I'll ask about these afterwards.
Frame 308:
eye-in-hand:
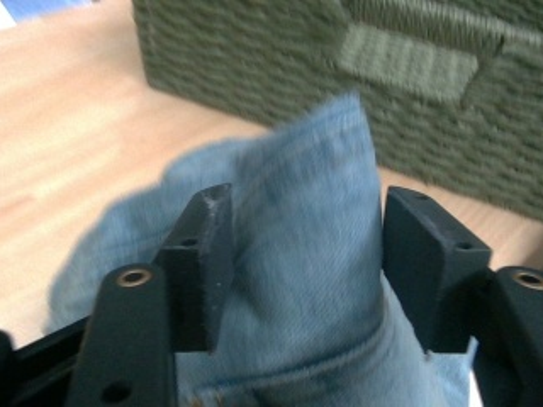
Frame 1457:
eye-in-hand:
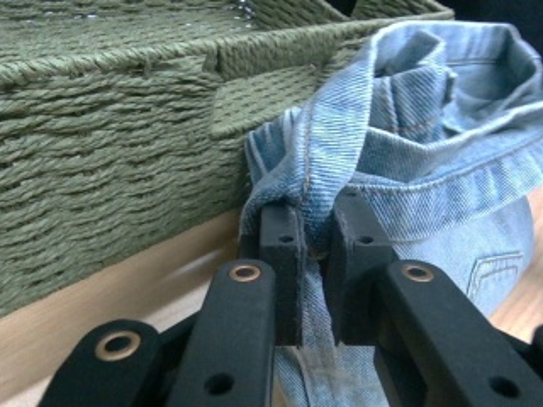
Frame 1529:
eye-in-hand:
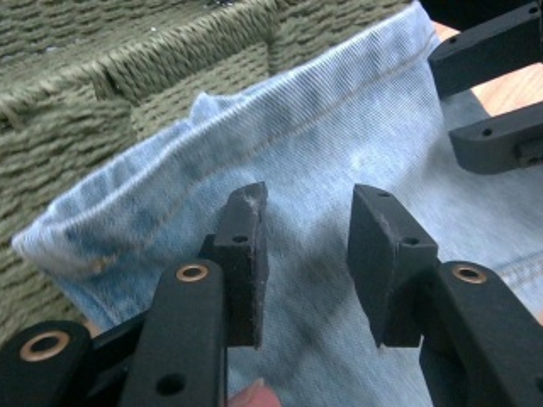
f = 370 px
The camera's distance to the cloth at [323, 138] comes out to one hundred seventeen millimetres.
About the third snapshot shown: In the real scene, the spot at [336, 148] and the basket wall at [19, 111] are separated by one hundred one millimetres, point to point.
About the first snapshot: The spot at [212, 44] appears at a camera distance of two hundred fifty-nine millimetres.
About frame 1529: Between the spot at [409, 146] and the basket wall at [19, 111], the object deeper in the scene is the spot at [409, 146].
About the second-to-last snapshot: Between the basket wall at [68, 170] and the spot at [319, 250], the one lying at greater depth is the basket wall at [68, 170].
